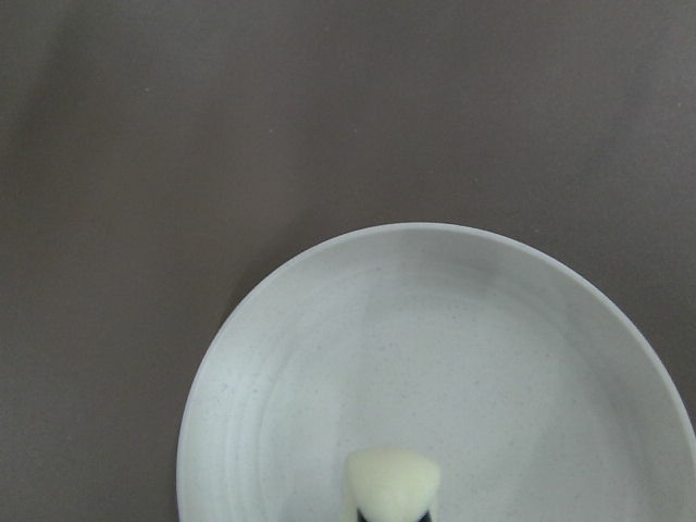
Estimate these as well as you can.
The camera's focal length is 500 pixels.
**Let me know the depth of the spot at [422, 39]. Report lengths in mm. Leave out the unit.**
245

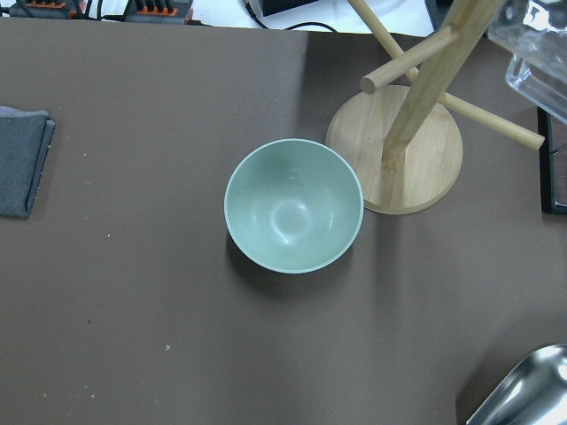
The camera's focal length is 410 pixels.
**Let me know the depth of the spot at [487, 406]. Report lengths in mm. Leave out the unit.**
387

